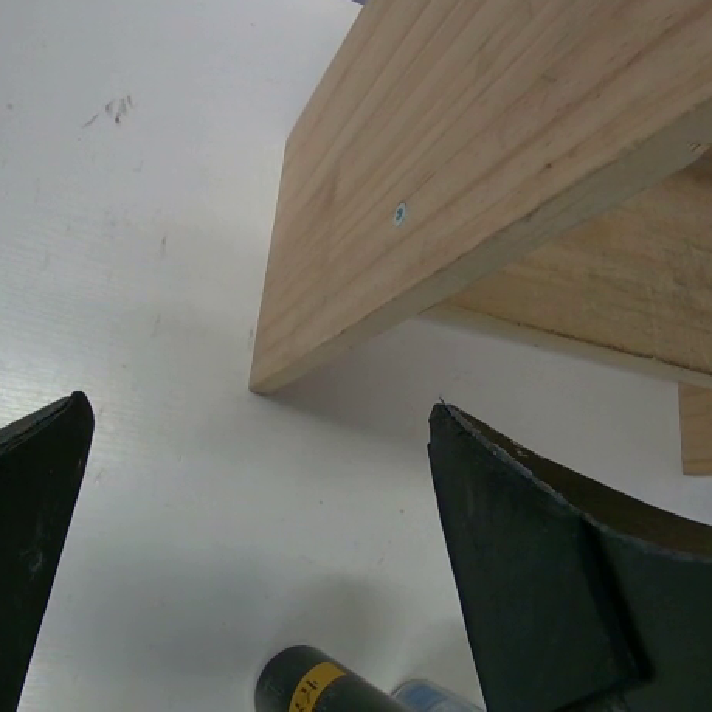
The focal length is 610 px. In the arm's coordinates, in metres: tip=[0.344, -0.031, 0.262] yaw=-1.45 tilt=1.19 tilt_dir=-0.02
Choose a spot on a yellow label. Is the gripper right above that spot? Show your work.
Yellow label: at (323, 673)
Where the gripper would land: (147, 478)
Offset right in the picture ≈ 0.092 m
Offset up in the picture ≈ -0.103 m
Picture right, in the arm's axes = (cos(yaw), sin(yaw)) = (cos(-1.45), sin(-1.45)) = (0.121, -0.993)
Picture up, in the arm's axes = (-sin(yaw), cos(yaw)) = (0.993, 0.121)
Move = offset right × picture right + offset up × picture up = 0.092 × (0.121, -0.993) + (-0.103) × (0.993, 0.121) = (-0.091, -0.104) m
Target = tip + move = (0.344, -0.031) + (-0.091, -0.104) = (0.253, -0.135) m
Length of the move = √((-0.091)² + (-0.104)²) = 0.138 m
Lined up (within 0.02 m)? 0.138 ≥ 0.02, so no
